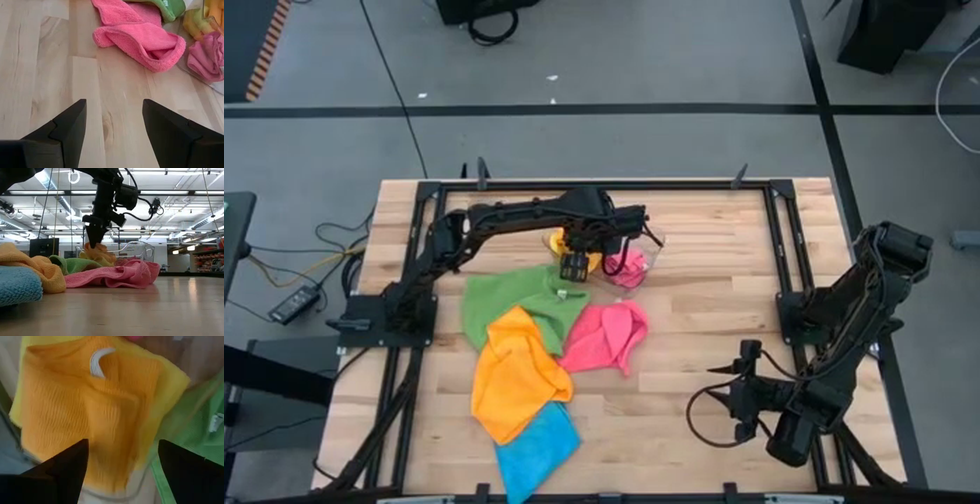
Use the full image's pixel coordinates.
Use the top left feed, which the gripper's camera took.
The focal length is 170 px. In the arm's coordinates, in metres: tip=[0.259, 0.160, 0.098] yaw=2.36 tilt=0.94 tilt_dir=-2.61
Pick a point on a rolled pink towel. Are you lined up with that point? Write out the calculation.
Rolled pink towel: at (210, 55)
Spot straight below the gripper: (79, 138)
Error right in the image ≈ 0.246 m
Error up in the image ≈ 0.165 m
Image right, in the arm's axes = (cos(yaw), sin(yaw)) = (cos(2.36), sin(2.36)) = (-0.710, 0.704)
Image up, in the arm's axes = (-sin(yaw), cos(yaw)) = (-0.704, -0.710)
Move = error right × image right + error up × image up = 0.246 × (-0.710, 0.704) + 0.165 × (-0.704, -0.710) = (-0.291, 0.056) m
Target = tip + move = (0.259, 0.160) + (-0.291, 0.056) = (-0.032, 0.216) m
Length of the move = √((-0.291)² + 0.056²) = 0.296 m
Lined up (within 0.02 m)? 0.296 ≥ 0.02, so no
